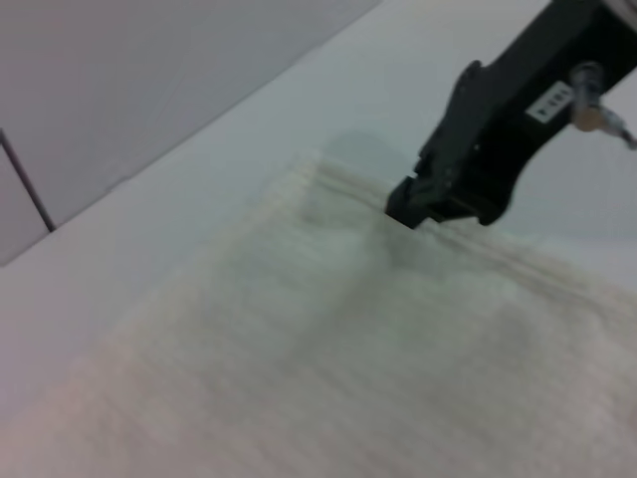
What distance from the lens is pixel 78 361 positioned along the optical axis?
1.032 feet

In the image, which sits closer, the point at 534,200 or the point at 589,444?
the point at 589,444

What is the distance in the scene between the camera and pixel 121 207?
1.306 ft

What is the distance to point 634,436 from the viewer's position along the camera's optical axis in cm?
25.7

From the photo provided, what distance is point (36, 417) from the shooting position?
29.4 cm

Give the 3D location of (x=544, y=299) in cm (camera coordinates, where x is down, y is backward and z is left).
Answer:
(2.9, -31.1, -11.9)

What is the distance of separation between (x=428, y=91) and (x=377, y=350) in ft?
0.76

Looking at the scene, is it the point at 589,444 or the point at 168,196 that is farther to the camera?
the point at 168,196

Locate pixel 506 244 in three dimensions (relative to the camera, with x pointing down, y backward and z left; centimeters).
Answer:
(0.2, -34.0, -10.8)

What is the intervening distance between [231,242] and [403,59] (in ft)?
0.75

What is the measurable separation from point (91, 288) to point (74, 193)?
0.07m

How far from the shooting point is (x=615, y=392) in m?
0.27

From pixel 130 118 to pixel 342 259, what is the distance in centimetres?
17.2

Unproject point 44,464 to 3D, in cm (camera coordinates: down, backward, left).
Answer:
(10.1, -27.6, 12.1)

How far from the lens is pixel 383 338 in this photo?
30.5 cm

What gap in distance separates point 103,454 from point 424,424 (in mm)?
145

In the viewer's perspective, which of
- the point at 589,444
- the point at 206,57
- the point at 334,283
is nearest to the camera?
the point at 589,444

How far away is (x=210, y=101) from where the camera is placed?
44.5cm

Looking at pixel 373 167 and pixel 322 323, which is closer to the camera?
pixel 322 323

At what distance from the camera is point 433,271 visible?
13.08 inches

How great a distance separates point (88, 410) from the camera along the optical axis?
0.29 meters

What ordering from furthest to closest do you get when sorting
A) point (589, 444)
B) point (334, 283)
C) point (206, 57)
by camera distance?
point (206, 57), point (334, 283), point (589, 444)

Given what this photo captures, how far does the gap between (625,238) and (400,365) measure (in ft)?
0.49
